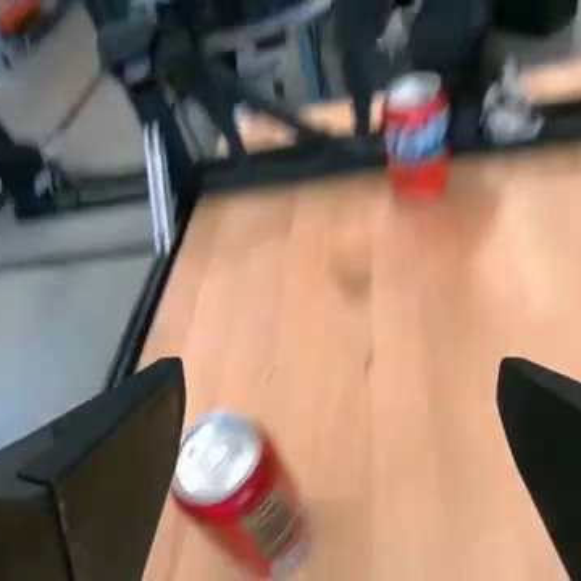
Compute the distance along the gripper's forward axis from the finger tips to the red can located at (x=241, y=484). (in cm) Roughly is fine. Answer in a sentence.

In the pointing direction, the distance still to close between the jaws and the red can located at (x=241, y=484) is 13 cm.

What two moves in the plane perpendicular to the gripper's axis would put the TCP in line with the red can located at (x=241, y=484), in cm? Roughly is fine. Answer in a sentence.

To center the red can located at (x=241, y=484) on the tool axis, the gripper moves 4 cm left and 14 cm down.

